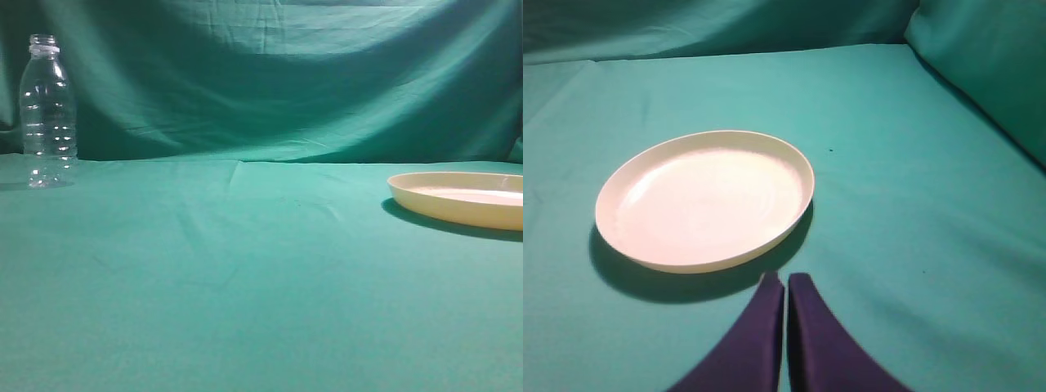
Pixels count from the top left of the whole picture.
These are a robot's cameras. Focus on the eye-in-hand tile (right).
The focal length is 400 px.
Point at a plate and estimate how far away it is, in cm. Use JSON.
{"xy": [704, 197], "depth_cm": 35.3}
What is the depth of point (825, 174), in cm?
36.8
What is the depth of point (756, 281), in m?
0.29
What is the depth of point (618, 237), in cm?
31.2
